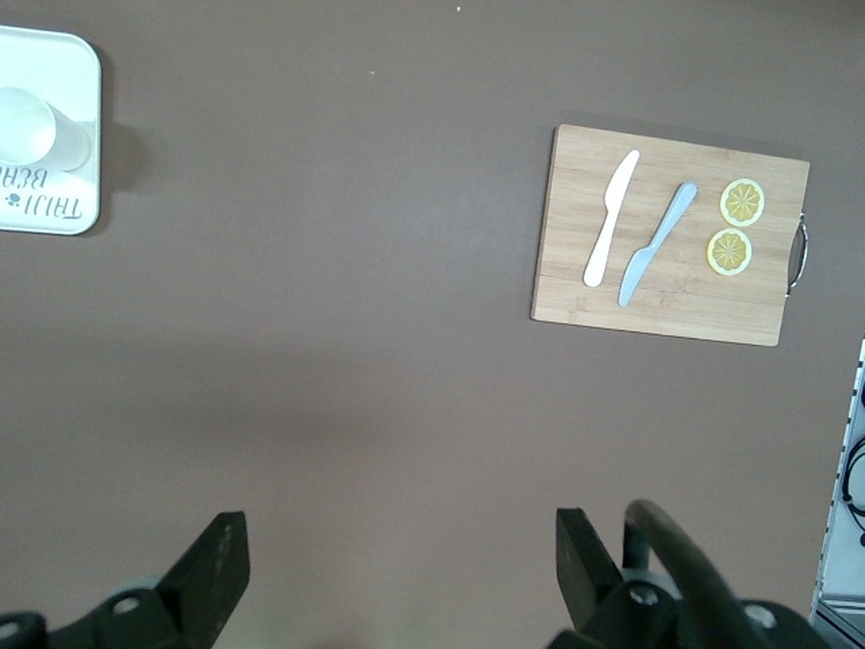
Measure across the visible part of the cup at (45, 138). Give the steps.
Real size ≈ 6.9 cm
Endpoints: (45, 102), (45, 166)
Apparent size = 166 - 102 = 64 px
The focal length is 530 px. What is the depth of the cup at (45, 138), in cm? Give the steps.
Depth = focal length * real size / apparent size = 530 * 6.9 / 64 = 57.1 cm
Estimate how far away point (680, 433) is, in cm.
69.2
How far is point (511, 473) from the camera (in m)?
0.679
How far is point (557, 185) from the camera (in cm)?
63.3
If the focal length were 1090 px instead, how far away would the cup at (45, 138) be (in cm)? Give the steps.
Depth = focal length * real size / apparent size = 1090 * 6.9 / 64 = 117.5 cm
